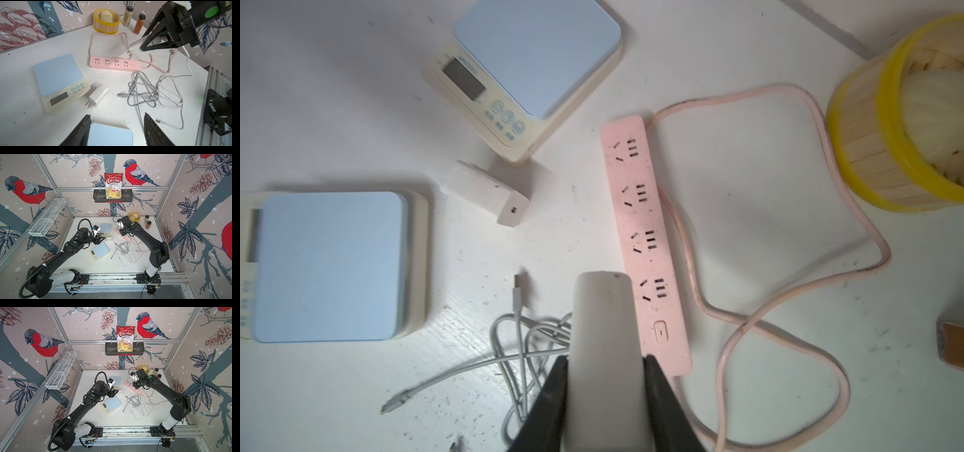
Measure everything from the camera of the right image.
What's the minimum gripper opening that fits around the pink power strip near x=648, y=234? No need to be exact. Say it as you would aloud.

Four centimetres

